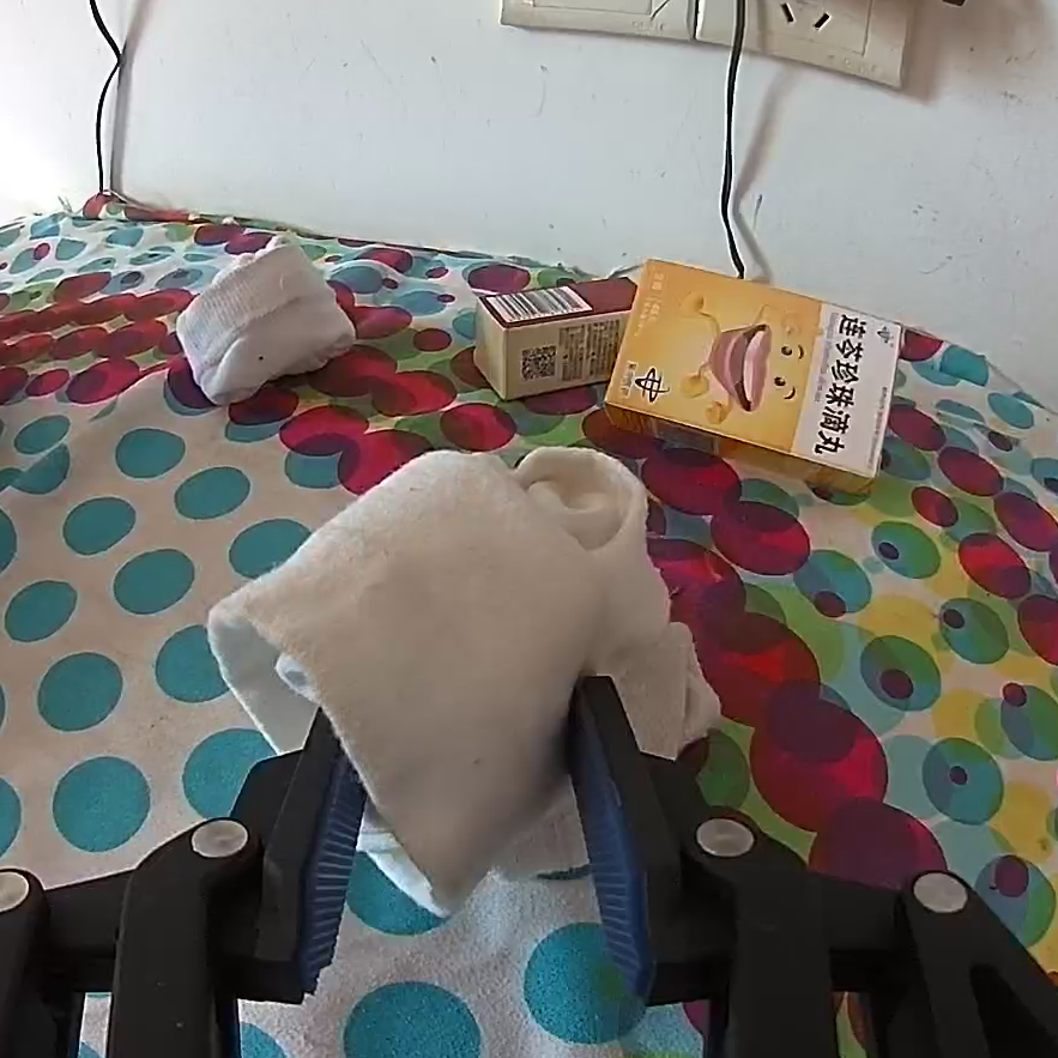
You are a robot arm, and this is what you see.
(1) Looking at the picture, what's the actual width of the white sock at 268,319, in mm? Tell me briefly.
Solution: Close to 60 millimetres.
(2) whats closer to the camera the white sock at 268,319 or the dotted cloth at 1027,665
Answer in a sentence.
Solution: I'd say the dotted cloth.
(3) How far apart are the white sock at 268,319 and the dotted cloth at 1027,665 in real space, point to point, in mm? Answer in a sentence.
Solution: They're about 278 millimetres apart.
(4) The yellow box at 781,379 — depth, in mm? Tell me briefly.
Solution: Somewhere near 210 millimetres.
